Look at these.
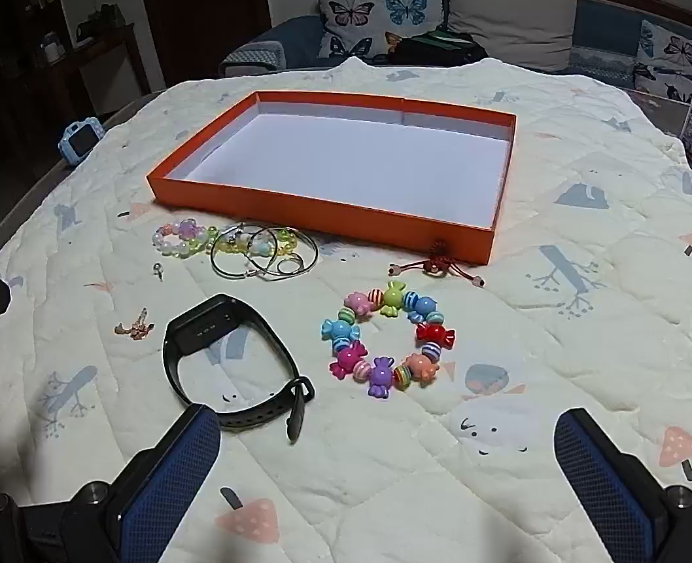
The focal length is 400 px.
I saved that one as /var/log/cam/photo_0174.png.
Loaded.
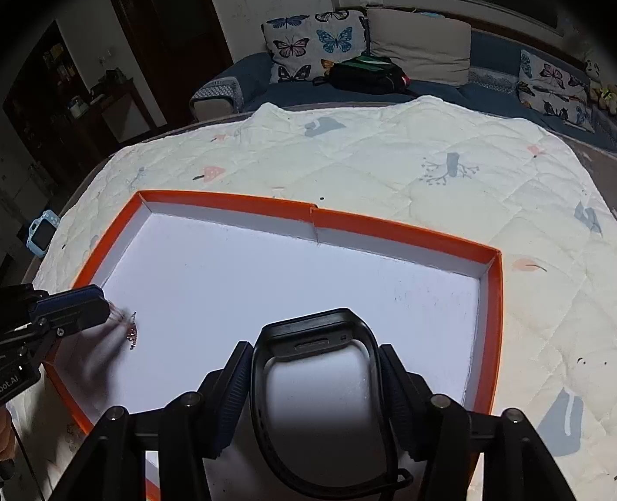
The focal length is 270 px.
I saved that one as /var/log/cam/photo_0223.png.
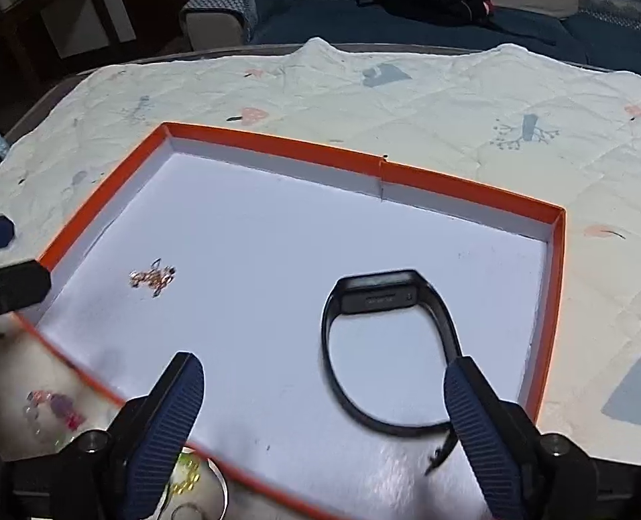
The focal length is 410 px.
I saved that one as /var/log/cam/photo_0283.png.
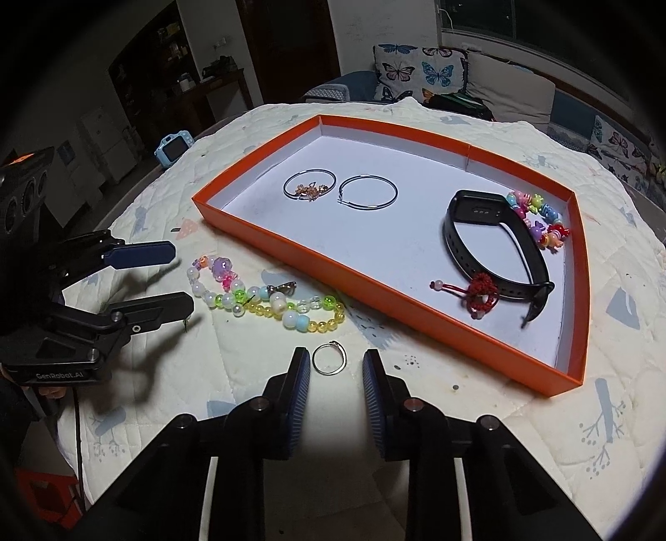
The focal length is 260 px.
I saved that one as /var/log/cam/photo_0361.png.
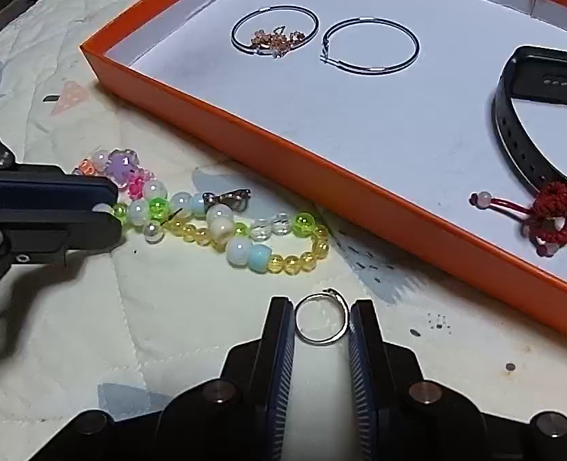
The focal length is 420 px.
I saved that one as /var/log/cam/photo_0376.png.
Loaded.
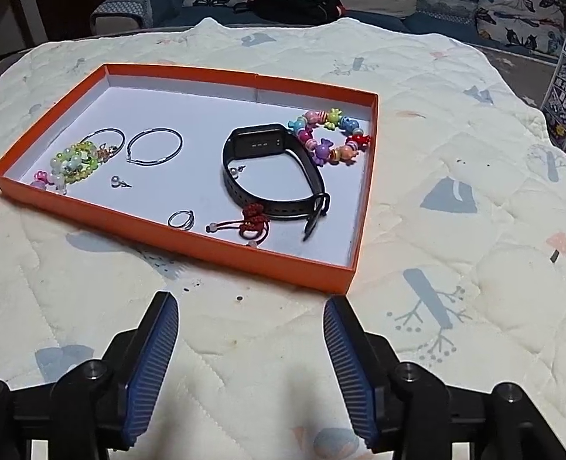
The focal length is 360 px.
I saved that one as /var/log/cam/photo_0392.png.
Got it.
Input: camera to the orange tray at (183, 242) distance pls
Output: 20.9 cm.
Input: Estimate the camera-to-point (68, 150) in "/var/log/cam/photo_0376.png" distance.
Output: I'd estimate 19.2 cm.
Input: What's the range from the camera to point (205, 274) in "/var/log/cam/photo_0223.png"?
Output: Roughly 18.5 cm from the viewpoint.
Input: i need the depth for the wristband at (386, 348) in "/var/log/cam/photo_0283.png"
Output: It's 20.4 cm away.
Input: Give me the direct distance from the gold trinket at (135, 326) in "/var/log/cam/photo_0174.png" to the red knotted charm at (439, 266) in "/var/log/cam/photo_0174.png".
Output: Approximately 20.8 cm.
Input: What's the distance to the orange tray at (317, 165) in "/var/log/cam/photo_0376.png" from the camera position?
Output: I'd estimate 12.6 cm.
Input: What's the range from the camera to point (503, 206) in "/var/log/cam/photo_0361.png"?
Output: Looks like 15.2 cm.
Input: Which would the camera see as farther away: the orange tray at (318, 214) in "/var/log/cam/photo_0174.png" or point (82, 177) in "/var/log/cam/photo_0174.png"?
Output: I'd go with point (82, 177) in "/var/log/cam/photo_0174.png".
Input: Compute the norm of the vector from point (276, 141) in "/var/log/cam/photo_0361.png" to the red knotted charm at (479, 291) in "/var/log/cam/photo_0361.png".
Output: Approximately 24.1 cm.
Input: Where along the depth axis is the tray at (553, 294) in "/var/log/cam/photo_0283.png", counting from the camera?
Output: 18.6 cm.
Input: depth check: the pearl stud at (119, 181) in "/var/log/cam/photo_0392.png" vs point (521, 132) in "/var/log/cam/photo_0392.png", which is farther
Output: I think point (521, 132) in "/var/log/cam/photo_0392.png".
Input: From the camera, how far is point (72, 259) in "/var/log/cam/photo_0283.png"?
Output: Roughly 25.8 cm.
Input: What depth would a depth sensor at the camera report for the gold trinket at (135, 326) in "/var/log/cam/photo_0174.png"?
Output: Approximately 24.8 cm.
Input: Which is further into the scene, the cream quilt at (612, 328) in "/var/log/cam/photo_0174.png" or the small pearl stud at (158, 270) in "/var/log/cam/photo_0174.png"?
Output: I'd go with the small pearl stud.
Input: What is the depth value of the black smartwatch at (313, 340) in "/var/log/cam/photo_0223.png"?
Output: That's 12.5 cm.
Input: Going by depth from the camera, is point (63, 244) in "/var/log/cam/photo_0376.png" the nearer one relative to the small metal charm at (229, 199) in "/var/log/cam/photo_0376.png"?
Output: yes
